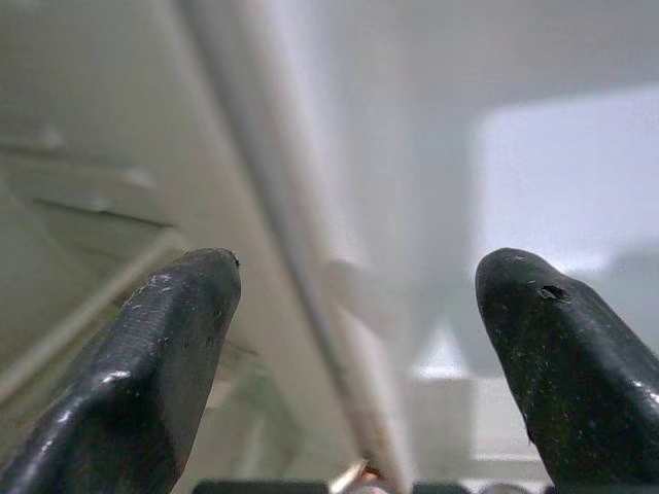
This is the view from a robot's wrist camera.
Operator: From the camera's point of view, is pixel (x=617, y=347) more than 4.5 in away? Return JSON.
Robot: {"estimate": false}
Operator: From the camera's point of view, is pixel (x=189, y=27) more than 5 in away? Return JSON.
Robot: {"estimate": true}
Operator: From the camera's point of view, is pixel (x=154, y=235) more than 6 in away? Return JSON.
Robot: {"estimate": true}
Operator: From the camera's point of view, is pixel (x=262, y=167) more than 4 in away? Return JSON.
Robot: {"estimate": true}
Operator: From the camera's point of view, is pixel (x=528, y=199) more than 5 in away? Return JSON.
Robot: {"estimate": true}
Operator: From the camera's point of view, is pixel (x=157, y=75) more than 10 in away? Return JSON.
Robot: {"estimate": false}
